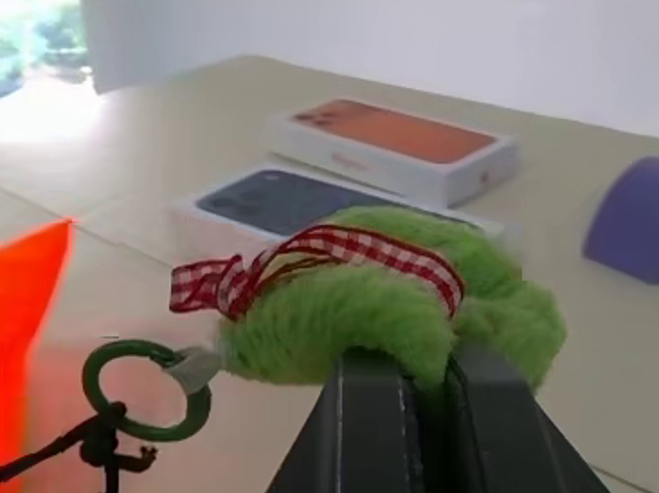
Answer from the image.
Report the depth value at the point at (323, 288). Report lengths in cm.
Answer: 9.5 cm
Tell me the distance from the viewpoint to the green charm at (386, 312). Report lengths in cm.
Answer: 8.6 cm
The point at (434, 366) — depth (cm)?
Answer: 8.1 cm
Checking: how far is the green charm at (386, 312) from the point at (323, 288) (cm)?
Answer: 1.2 cm
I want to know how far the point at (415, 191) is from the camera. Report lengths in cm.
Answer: 48.8 cm
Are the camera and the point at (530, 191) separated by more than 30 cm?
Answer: yes
